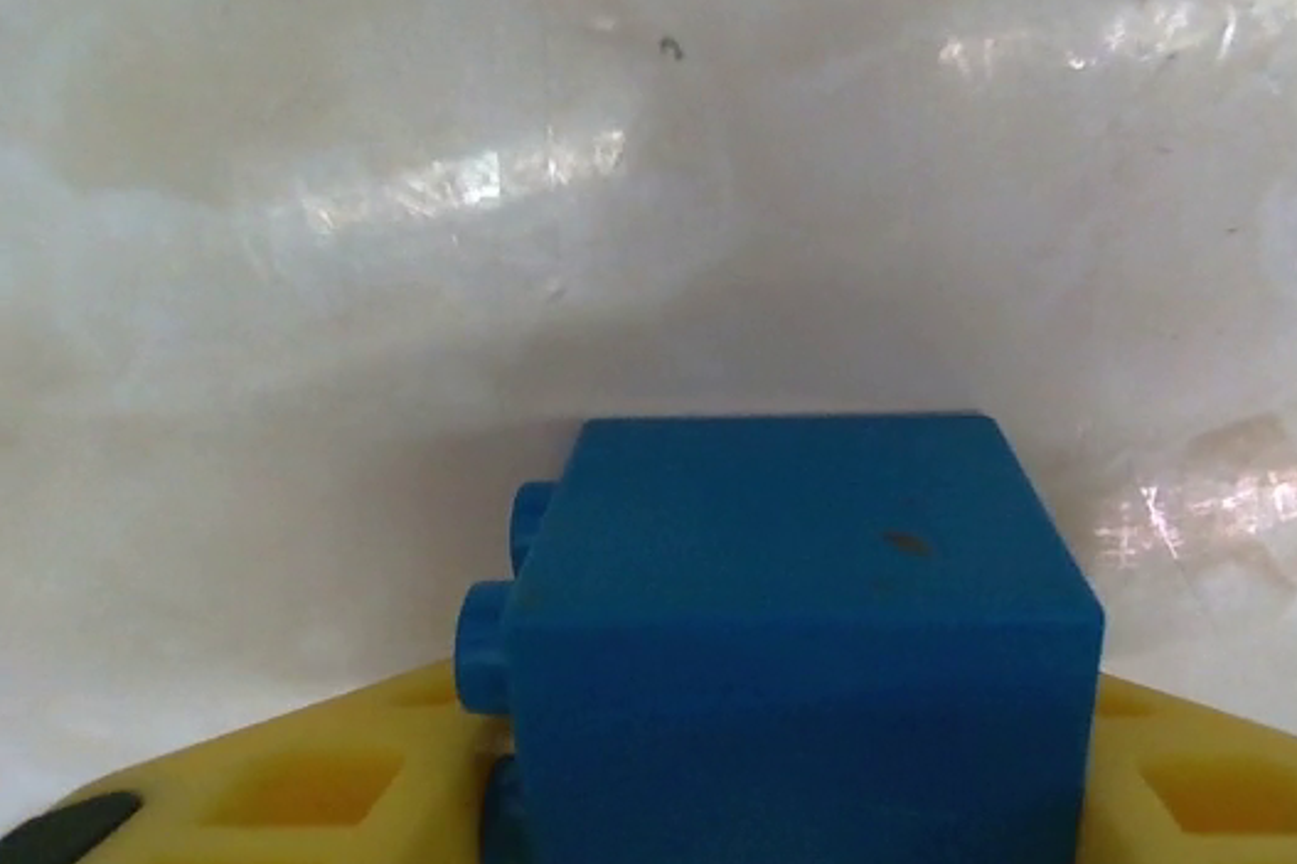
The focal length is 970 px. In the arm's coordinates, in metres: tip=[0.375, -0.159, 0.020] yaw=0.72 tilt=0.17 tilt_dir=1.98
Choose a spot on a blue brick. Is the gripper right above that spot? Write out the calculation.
Blue brick: pixel (806, 685)
Going straight down, the gripper lands at: (772, 701)
Gap right in the image ≈ 0.001 m
Gap up in the image ≈ 0.019 m
Image right, in the arm's axes = (cos(yaw), sin(yaw)) = (cos(0.72), sin(0.72)) = (0.752, 0.659)
Image up, in the arm's axes = (-sin(yaw), cos(yaw)) = (-0.659, 0.752)
Move = gap right · image right + gap up · image up = 0.001 · (0.752, 0.659) + 0.019 · (-0.659, 0.752) = (-0.012, 0.015) m
New position = tip + move = (0.375, -0.159) + (-0.012, 0.015) = (0.363, -0.144) m
Length of the move = √((-0.012)² + 0.015²) = 0.019 m
Lined up (within 0.02 m)? 0.019 < 0.02, so yes
